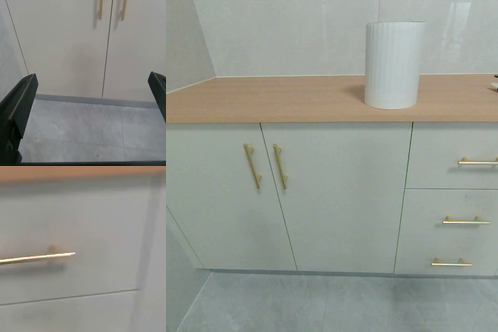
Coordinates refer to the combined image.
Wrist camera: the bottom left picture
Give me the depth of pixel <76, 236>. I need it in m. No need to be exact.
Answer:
approximately 0.47 metres
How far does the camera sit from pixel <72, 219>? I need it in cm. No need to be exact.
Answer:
approximately 45 centimetres
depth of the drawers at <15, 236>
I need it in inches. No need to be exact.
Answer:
approximately 17 inches
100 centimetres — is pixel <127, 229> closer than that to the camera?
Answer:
yep
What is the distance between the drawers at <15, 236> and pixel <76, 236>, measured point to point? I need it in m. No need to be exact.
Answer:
approximately 0.10 metres
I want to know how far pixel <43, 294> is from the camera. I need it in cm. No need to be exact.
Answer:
approximately 52 centimetres
